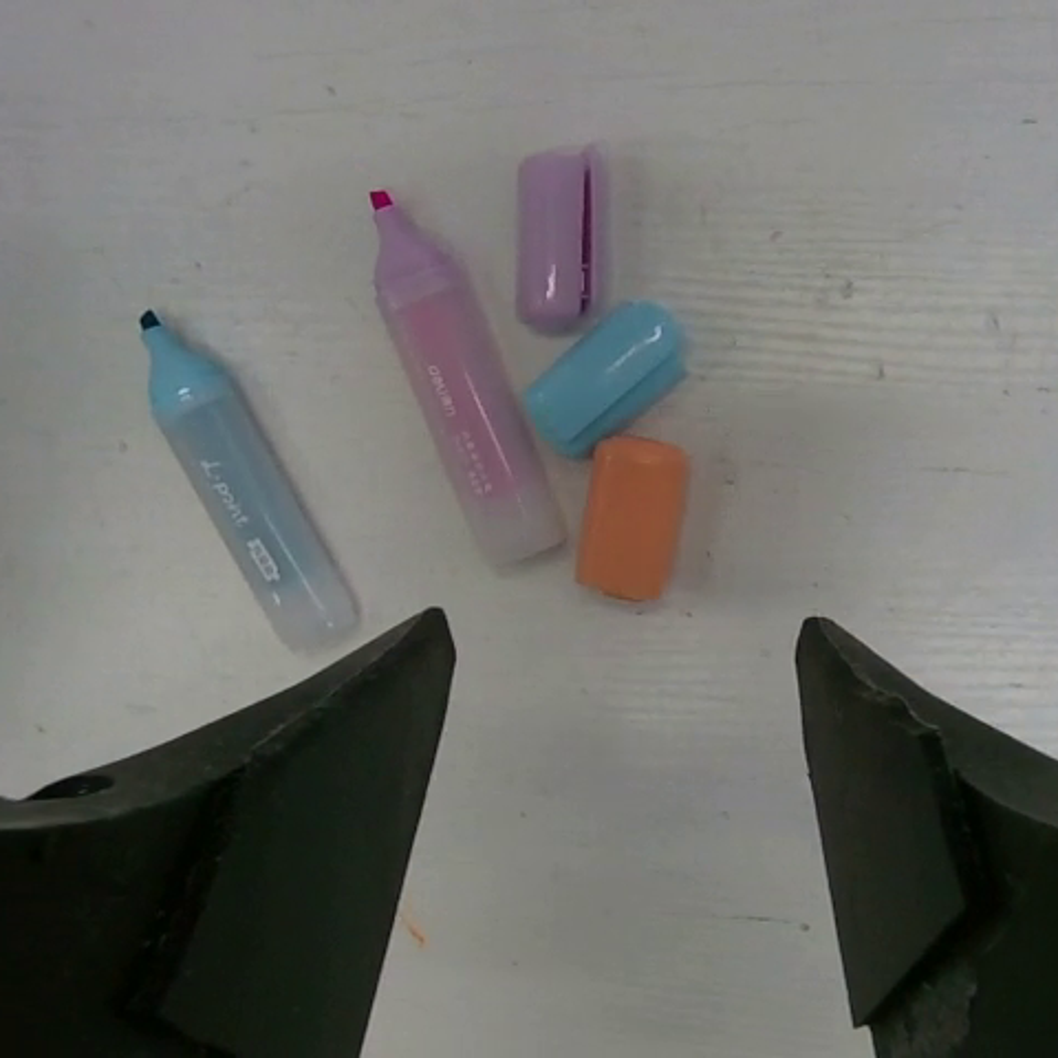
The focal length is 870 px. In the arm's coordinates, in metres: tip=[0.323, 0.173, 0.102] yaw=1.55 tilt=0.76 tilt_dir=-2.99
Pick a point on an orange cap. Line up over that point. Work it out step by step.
Orange cap: pixel (642, 474)
Going straight down, the gripper lands at: (688, 558)
Gap right in the picture ≈ -0.009 m
Gap up in the picture ≈ 0.024 m
Picture right, in the arm's axes = (cos(yaw), sin(yaw)) = (cos(1.55), sin(1.55)) = (0.021, 1.000)
Picture up, in the arm's axes = (-sin(yaw), cos(yaw)) = (-1.000, 0.021)
Move = gap right × picture right + gap up × picture up = -0.009 × (0.021, 1.000) + 0.024 × (-1.000, 0.021) = (-0.024, -0.008) m
New position = tip + move = (0.323, 0.173) + (-0.024, -0.008) = (0.299, 0.165) m
Distance to move = √((-0.024)² + (-0.008)²) = 0.025 m
Already lined up (within 0.02 m)? 0.025 ≥ 0.02, so no
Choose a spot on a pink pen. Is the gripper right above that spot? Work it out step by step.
Pink pen: pixel (430, 309)
Going straight down, the gripper lands at: (688, 558)
Gap right in the picture ≈ -0.064 m
Gap up in the picture ≈ 0.065 m
Picture right, in the arm's axes = (cos(yaw), sin(yaw)) = (cos(1.55), sin(1.55)) = (0.021, 1.000)
Picture up, in the arm's axes = (-sin(yaw), cos(yaw)) = (-1.000, 0.021)
Move = gap right × picture right + gap up × picture up = -0.064 × (0.021, 1.000) + 0.065 × (-1.000, 0.021) = (-0.066, -0.063) m
New position = tip + move = (0.323, 0.173) + (-0.066, -0.063) = (0.257, 0.110) m
Distance to move = √((-0.066)² + (-0.063)²) = 0.091 m
Lined up (within 0.02 m)? 0.091 ≥ 0.02, so no
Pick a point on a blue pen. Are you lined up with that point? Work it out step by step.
Blue pen: pixel (214, 439)
Going straight down, the gripper lands at: (688, 558)
Gap right in the picture ≈ -0.129 m
Gap up in the picture ≈ 0.031 m
Picture right, in the arm's axes = (cos(yaw), sin(yaw)) = (cos(1.55), sin(1.55)) = (0.021, 1.000)
Picture up, in the arm's axes = (-sin(yaw), cos(yaw)) = (-1.000, 0.021)
Move = gap right × picture right + gap up × picture up = -0.129 × (0.021, 1.000) + 0.031 × (-1.000, 0.021) = (-0.034, -0.128) m
New position = tip + move = (0.323, 0.173) + (-0.034, -0.128) = (0.289, 0.045) m
Distance to move = √((-0.034)² + (-0.128)²) = 0.132 m
Lined up (within 0.02 m)? 0.132 ≥ 0.02, so no
